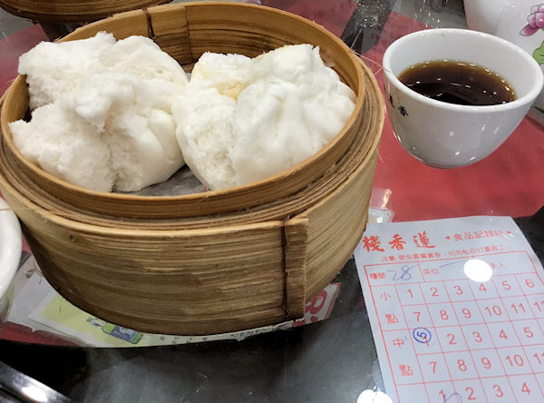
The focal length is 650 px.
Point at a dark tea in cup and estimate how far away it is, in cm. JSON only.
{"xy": [458, 83], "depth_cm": 34.0}
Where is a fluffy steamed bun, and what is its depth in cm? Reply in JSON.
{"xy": [257, 113], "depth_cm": 26.8}
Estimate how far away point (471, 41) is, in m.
0.340
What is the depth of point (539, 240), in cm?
32.8
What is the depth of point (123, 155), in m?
0.289
